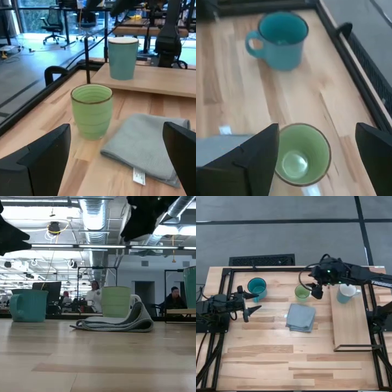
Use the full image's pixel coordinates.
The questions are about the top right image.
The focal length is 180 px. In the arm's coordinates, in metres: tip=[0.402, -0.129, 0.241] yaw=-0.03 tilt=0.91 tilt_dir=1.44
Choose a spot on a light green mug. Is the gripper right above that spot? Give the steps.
Light green mug: pixel (300, 158)
Where the gripper would land: (287, 180)
Offset right in the image ~ 0.023 m
Offset up in the image ~ 0.041 m
Image right, in the arm's axes = (cos(yaw), sin(yaw)) = (cos(-0.03), sin(-0.03)) = (1.000, -0.030)
Image up, in the arm's axes = (-sin(yaw), cos(yaw)) = (0.030, 1.000)
Move = offset right * image right + offset up * image up = 0.023 * (1.000, -0.030) + 0.041 * (0.030, 1.000) = (0.024, 0.040) m
Goal = tip + move = (0.402, -0.129) + (0.024, 0.040) = (0.426, -0.089) m
Length of the move = sqrt(0.024**2 + 0.040**2) = 0.047 m
Lined up (within 0.02 m)? 0.047 >= 0.02, so no
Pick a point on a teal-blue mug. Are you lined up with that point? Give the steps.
Teal-blue mug: pixel (281, 37)
Where the gripper would land: (287, 180)
Offset right in the image ~ -0.034 m
Offset up in the image ~ 0.321 m
Image right, in the arm's axes = (cos(yaw), sin(yaw)) = (cos(-0.03), sin(-0.03)) = (1.000, -0.030)
Image up, in the arm's axes = (-sin(yaw), cos(yaw)) = (0.030, 1.000)
Move = offset right * image right + offset up * image up = -0.034 * (1.000, -0.030) + 0.321 * (0.030, 1.000) = (-0.024, 0.322) m
Goal = tip + move = (0.402, -0.129) + (-0.024, 0.322) = (0.378, 0.193) m
Length of the move = sqrt((-0.024)**2 + 0.322**2) = 0.323 m
Lined up (within 0.02 m)? 0.323 >= 0.02, so no
